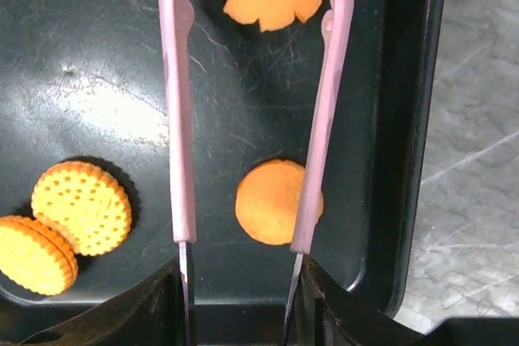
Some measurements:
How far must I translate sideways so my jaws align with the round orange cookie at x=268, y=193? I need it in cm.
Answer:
right 0.9
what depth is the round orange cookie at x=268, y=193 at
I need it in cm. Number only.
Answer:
19.0
